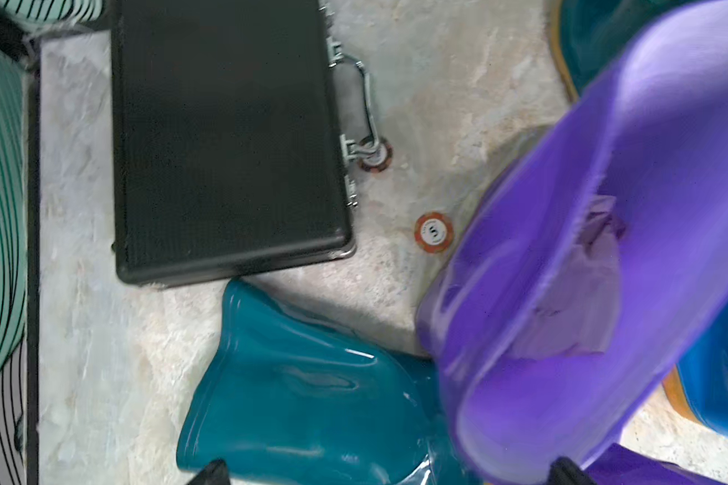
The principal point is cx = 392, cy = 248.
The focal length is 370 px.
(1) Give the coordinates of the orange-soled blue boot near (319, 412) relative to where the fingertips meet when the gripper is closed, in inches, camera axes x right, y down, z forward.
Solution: [-2.4, 2.9, 9.0]
